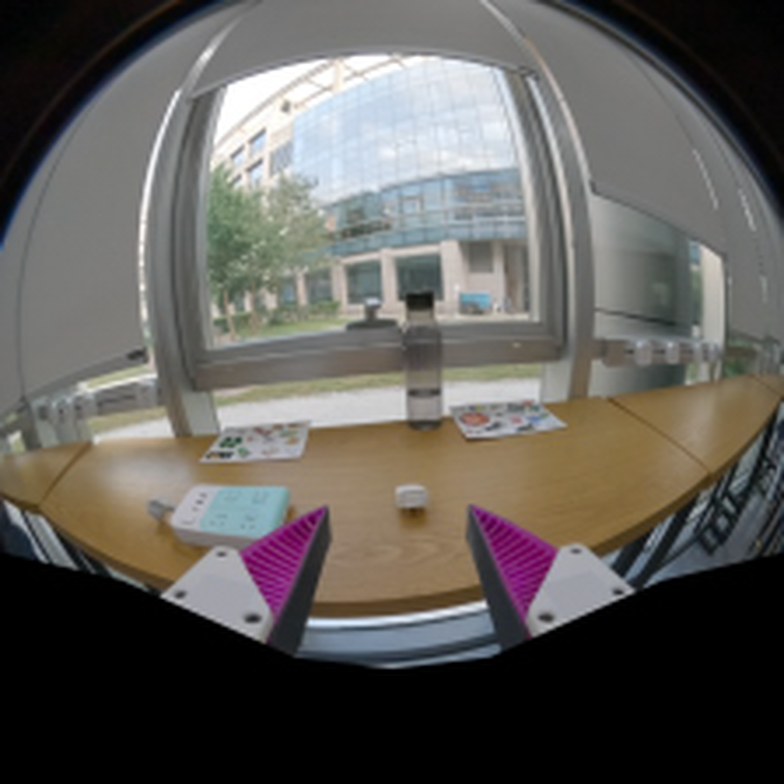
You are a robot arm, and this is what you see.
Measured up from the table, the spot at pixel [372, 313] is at 20.6 centimetres.
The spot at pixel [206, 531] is 3.0 centimetres above the table.
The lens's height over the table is 26.2 centimetres.
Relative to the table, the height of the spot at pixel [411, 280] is 27.4 centimetres.
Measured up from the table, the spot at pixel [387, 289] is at 25.7 centimetres.
